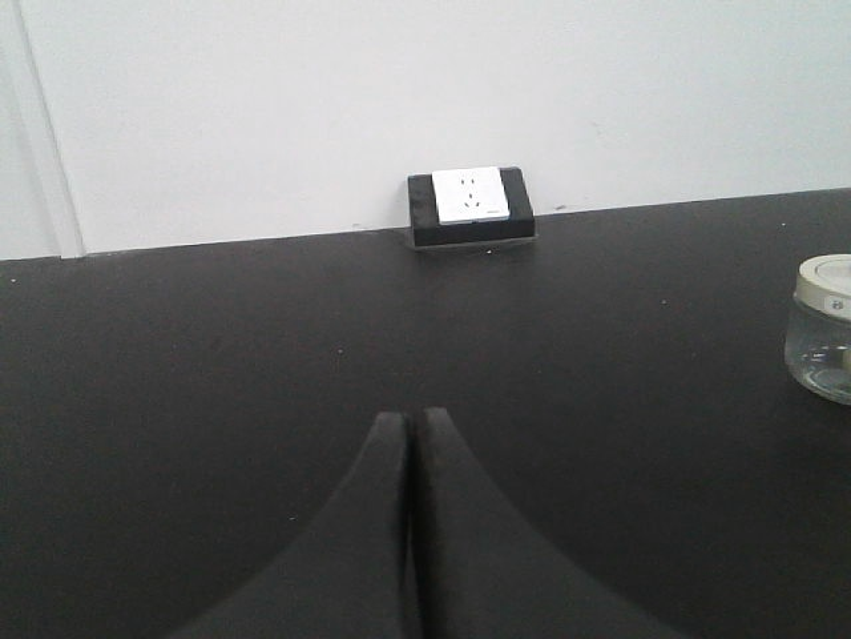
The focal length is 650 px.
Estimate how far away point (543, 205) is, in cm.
86.4
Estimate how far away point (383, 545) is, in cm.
7.4
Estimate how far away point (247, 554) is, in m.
0.335
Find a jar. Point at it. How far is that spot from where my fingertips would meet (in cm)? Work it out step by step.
Where the fingertips would meet: at (416, 452), depth ~ 12.0 cm
Jar: at (819, 320), depth ~ 41.0 cm
Forward = object depth - fingertip depth = 41.0 - 12.0 = 29.0 cm
Right of the fingertips ~ 25.2 cm
Down from the fingertips ~ -1.1 cm
Straight-line distance = sqrt(forward**2 + right**2 + down**2) = sqrt(29.0**2 + 25.2**2 + (-1.1)**2) = 38.4 cm
